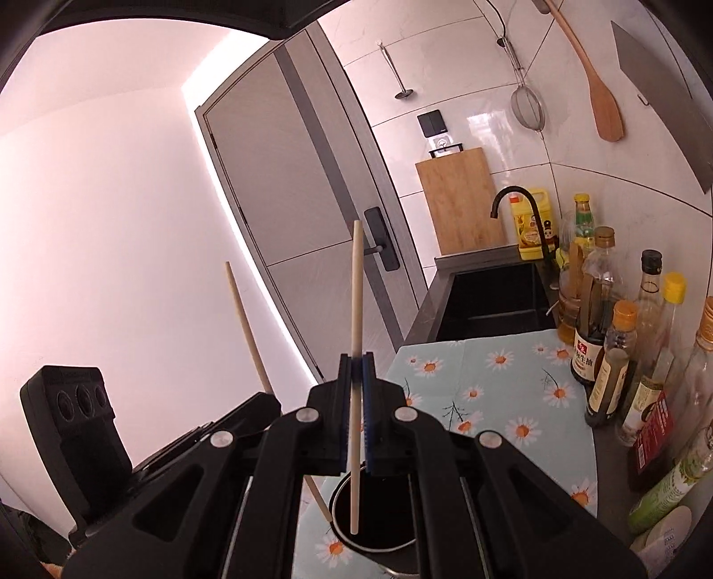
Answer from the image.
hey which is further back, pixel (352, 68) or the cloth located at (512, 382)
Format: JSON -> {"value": "pixel (352, 68)"}
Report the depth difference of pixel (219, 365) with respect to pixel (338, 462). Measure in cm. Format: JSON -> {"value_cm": 123.4}
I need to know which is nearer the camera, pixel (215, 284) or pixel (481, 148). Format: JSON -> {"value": "pixel (481, 148)"}
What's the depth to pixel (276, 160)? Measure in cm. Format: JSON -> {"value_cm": 116.1}
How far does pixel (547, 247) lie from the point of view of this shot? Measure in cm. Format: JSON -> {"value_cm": 69.3}
